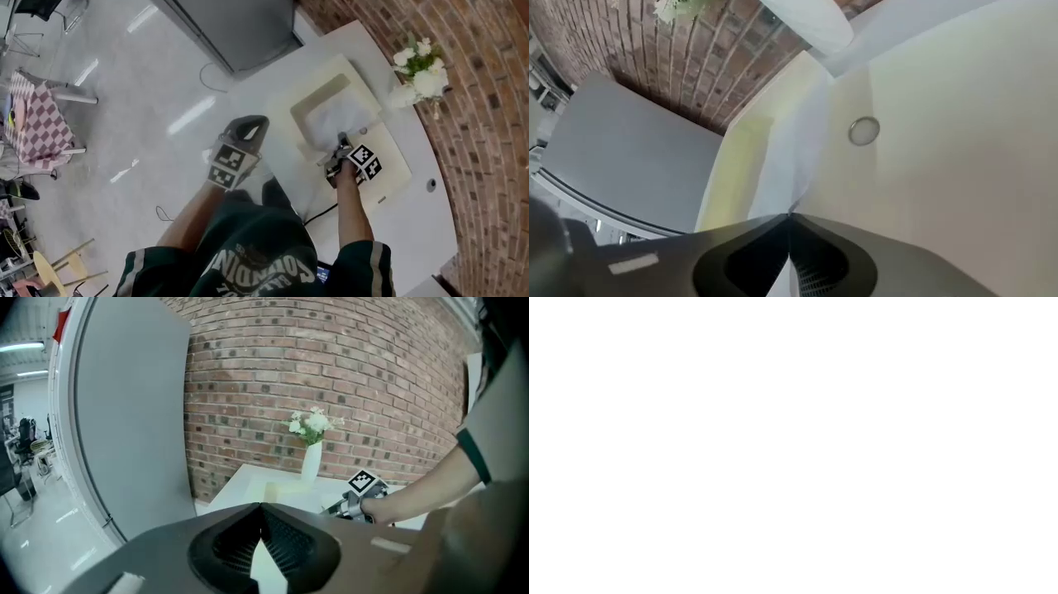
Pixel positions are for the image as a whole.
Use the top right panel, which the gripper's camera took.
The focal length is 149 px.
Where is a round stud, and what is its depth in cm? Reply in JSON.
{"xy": [863, 131], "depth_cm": 12.4}
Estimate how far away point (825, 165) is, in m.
0.142
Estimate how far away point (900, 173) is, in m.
0.088
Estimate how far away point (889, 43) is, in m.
0.138
